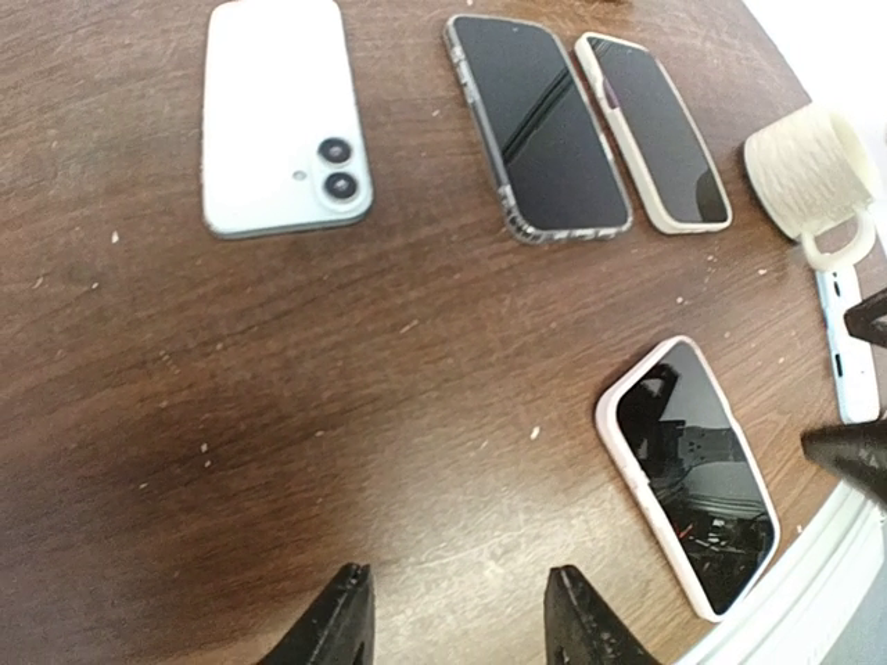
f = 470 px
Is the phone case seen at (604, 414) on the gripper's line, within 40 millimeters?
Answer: no
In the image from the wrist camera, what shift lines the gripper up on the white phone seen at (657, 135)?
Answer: right by 124 millimeters and up by 103 millimeters
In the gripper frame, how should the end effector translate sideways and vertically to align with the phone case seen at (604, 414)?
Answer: right by 64 millimeters and down by 23 millimeters
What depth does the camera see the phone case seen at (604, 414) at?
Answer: roughly 200 millimeters
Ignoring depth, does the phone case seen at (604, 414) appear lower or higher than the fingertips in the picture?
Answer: higher
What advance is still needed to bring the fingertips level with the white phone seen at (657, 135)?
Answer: roughly 226 millimeters
